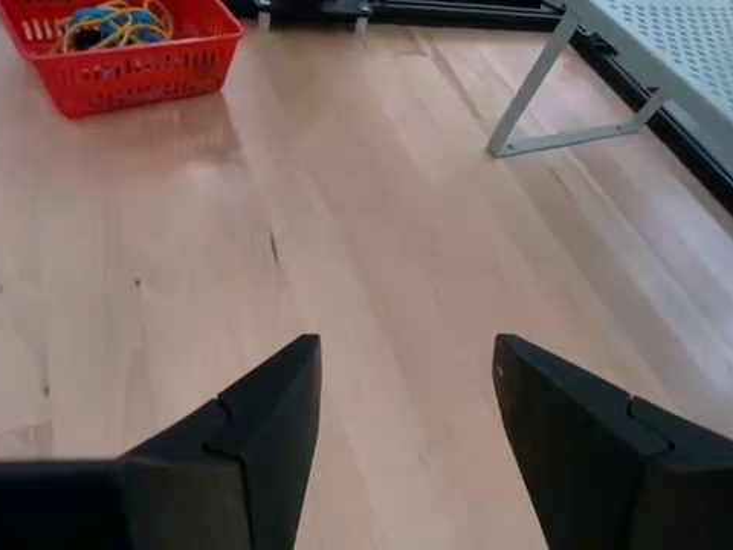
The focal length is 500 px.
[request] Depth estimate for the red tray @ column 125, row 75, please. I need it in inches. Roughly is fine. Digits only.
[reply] 14
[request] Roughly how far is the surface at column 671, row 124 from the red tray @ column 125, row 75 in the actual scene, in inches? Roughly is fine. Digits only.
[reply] 22
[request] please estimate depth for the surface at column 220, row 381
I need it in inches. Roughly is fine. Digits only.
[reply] 11
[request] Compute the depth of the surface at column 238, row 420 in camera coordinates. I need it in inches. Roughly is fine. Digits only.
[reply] 3
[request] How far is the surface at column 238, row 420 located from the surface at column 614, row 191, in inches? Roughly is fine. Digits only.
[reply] 20
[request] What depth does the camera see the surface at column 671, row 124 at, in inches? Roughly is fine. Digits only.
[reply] 22
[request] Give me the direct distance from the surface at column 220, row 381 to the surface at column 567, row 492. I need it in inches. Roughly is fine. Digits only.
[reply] 9
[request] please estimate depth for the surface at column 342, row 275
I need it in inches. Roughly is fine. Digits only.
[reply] 13
